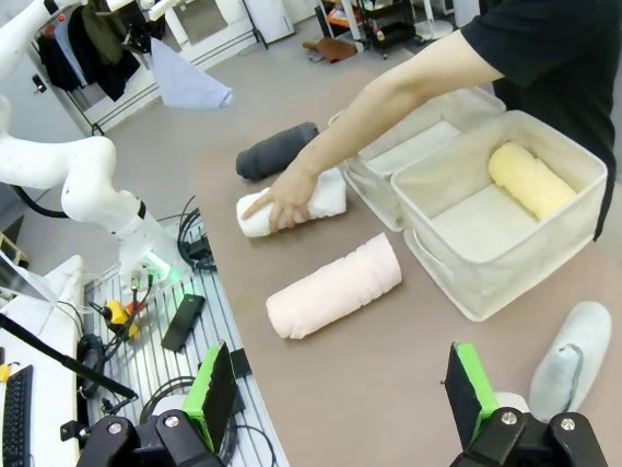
Quick check: width of the pink roll at column 347, row 284?
a: 0.08 m b: 0.04 m c: 0.15 m d: 0.28 m
a
Measure longest side of the pink roll at column 347, row 284.
a: 0.13 m b: 0.35 m c: 0.08 m d: 0.21 m
d
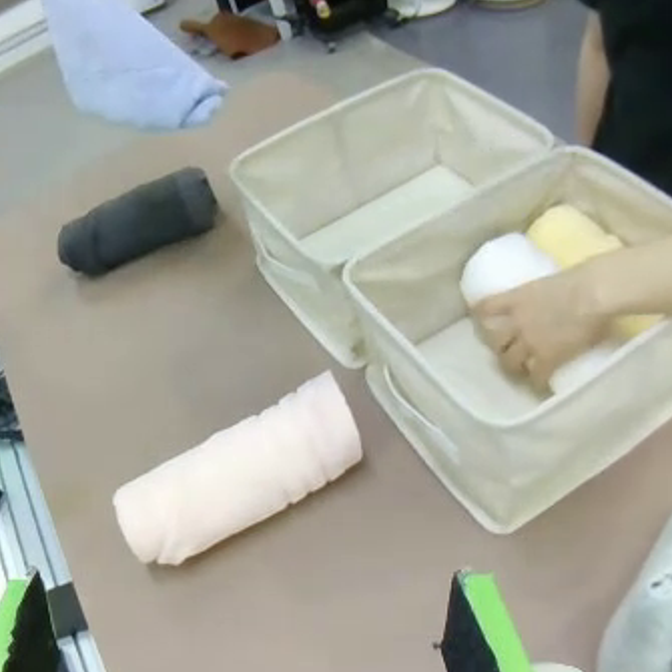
Quick check: width of the dark grey roll at column 167, row 211?
a: 0.08 m b: 0.12 m
a
Measure longest side of the white roll at column 261, row 466.
a: 0.84 m b: 0.42 m c: 0.21 m
c
